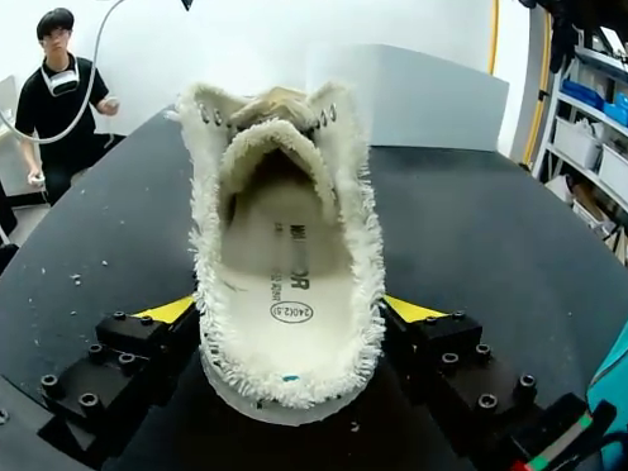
What distance is there between the spot at pixel (313, 118) and the spot at pixel (365, 289) (cm)? No need to be exact. Format: JSON
=> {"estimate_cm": 11}
Say how far the spot at pixel (289, 345) is from the spot at pixel (75, 138). [cm] No need to be exact. Format: JSON
=> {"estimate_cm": 137}
Checking: how far is the spot at pixel (300, 5) from the spot at pixel (175, 267) (cm)? No need to be exact. Format: JSON
=> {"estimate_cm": 143}
